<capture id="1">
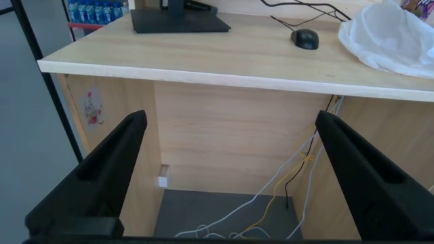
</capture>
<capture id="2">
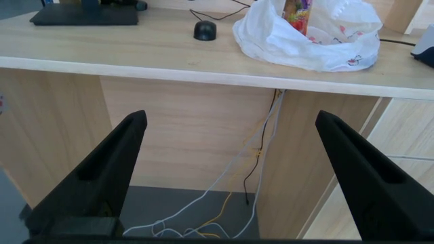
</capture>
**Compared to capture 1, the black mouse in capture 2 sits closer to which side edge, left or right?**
Left

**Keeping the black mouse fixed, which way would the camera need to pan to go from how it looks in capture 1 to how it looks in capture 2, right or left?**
Right

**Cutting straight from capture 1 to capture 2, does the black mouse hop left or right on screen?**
Left

